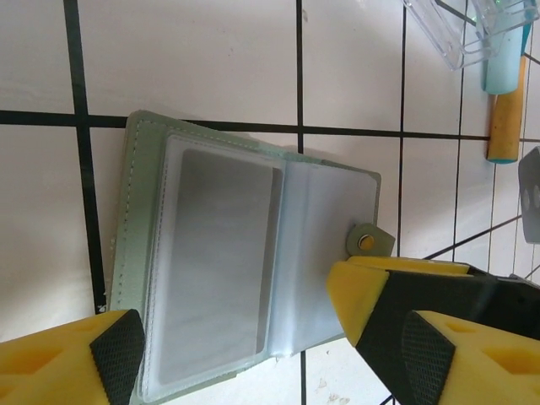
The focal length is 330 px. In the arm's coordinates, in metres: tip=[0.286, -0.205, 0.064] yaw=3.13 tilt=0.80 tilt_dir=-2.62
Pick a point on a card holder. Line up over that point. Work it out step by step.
Card holder: pixel (234, 224)
Going straight down, the gripper lands at: (191, 284)
Offset right in the picture ≈ 0.020 m
Offset up in the picture ≈ 0.022 m
Picture right, in the arm's axes = (cos(yaw), sin(yaw)) = (cos(3.13), sin(3.13)) = (-1.000, 0.012)
Picture up, in the arm's axes = (-sin(yaw), cos(yaw)) = (-0.012, -1.000)
Move = offset right · picture right + offset up · picture up = 0.020 · (-1.000, 0.012) + 0.022 · (-0.012, -1.000) = (-0.020, -0.022) m
Goal = tip + move = (0.286, -0.205) + (-0.020, -0.022) = (0.266, -0.227) m
Distance to move = √((-0.020)² + (-0.022)²) = 0.030 m
Lined up before moving (within 0.02 m)? 0.030 ≥ 0.02, so no
